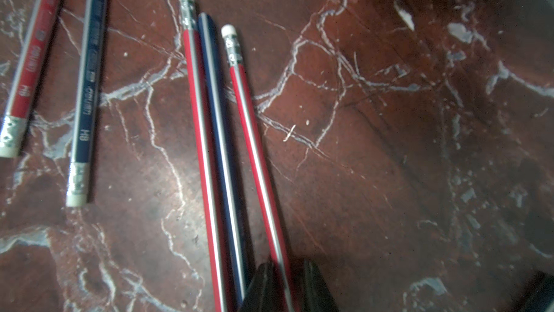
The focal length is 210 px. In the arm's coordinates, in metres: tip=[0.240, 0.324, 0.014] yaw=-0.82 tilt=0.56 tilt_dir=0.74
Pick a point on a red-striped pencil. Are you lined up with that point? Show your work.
Red-striped pencil: at (43, 17)
Where the gripper would land: (288, 272)
Error right in the picture ≈ -0.126 m
Error up in the picture ≈ 0.116 m
Picture right, in the arm's axes = (cos(yaw), sin(yaw)) = (cos(-0.82), sin(-0.82)) = (0.682, -0.731)
Picture up, in the arm's axes = (-sin(yaw), cos(yaw)) = (0.731, 0.682)
Move = error right × picture right + error up × picture up = -0.126 × (0.682, -0.731) + 0.116 × (0.731, 0.682) = (-0.001, 0.171) m
Target = tip + move = (0.240, 0.324) + (-0.001, 0.171) = (0.239, 0.495) m
Distance to move = √((-0.001)² + 0.171²) = 0.171 m
Lined up (within 0.02 m)? 0.171 ≥ 0.02, so no
